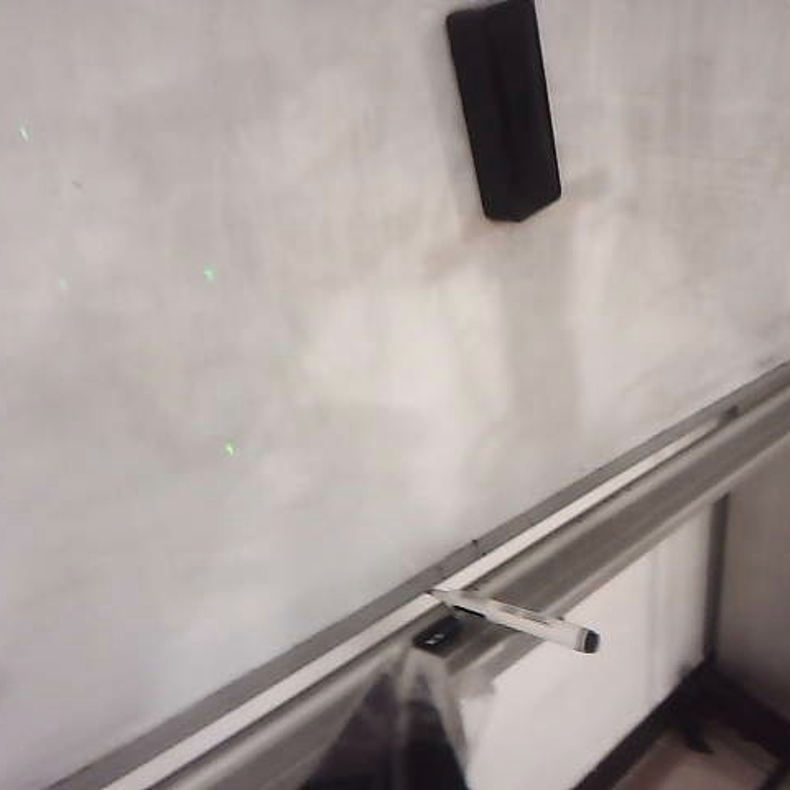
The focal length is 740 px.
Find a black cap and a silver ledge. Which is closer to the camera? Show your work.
Black cap: at (443, 634), depth ≈ 52.5 cm
Silver ledge: at (703, 479), depth ≈ 70.9 cm
Comparison: 52.5 < 70.9
Closer to the camera: black cap
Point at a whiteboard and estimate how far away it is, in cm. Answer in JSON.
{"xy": [257, 329], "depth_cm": 39.5}
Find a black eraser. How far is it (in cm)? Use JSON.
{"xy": [504, 107], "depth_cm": 44.6}
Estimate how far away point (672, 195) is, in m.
0.628
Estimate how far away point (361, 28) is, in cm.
38.8
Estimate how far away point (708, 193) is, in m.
0.667
